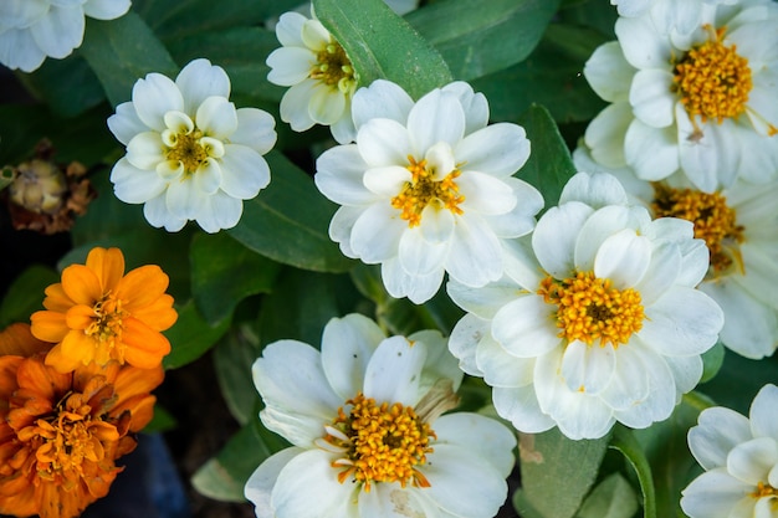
<question>Planning a pinch grasp: is the white daisy-like flower near [592, 317] narrower than the 3 inches finger gap? Reply YES or NO.</question>
<answer>YES.</answer>
<question>Would a 2 inches slot accommodate the orange-yellow flower disc near [106, 314] widthwise? Reply YES or NO.</question>
<answer>YES.</answer>
<question>I need the width of the yellow flower center near [380, 442].</question>
<answer>0.7 inches.</answer>
